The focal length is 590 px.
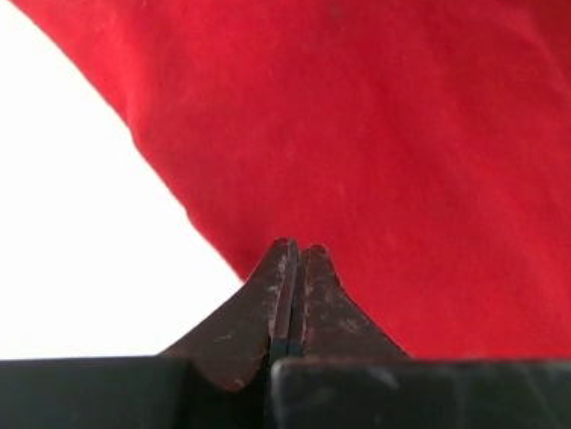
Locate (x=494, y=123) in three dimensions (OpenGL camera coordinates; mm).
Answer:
(61, 27, -169)

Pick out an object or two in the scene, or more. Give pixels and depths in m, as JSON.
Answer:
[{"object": "red shirt", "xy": [444, 85], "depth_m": 0.166}]

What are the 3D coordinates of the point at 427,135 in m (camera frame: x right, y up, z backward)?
(0.041, 0.023, -0.169)

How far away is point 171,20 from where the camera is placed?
0.520 feet

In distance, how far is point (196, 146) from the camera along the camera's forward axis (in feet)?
0.53

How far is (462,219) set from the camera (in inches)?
6.82

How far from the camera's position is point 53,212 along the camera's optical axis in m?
0.19

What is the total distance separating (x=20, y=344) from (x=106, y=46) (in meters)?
0.10

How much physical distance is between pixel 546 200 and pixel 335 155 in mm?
65

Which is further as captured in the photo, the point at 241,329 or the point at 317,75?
the point at 317,75

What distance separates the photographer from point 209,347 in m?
0.08

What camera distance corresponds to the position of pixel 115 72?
6.39 inches

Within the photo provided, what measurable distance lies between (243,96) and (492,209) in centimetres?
8.0

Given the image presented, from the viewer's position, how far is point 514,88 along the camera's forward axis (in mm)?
167

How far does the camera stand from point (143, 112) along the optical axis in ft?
0.53

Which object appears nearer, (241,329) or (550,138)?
(241,329)

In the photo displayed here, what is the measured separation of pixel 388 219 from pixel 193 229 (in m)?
0.06

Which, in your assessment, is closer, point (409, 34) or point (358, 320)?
point (358, 320)
